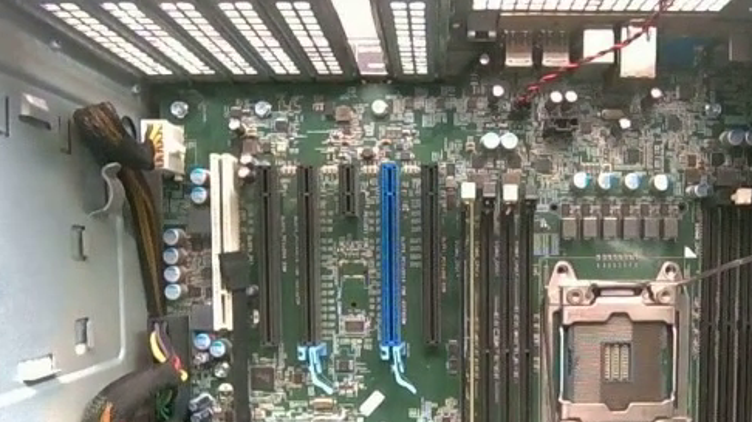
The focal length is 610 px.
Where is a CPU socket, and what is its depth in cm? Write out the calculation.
Location: (616, 345)
Opposite edges: (542, 360), (687, 360)
Apparent span = 687 - 542 = 145 px
True span: about 7.8 cm
Depth = focal length * true span / apparent span = 610 * 7.8 / 145 = 32.8 cm
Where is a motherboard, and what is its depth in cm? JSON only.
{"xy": [481, 262], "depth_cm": 31.2}
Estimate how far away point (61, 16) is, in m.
0.219
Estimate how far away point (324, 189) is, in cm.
31.0
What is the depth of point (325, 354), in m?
0.314
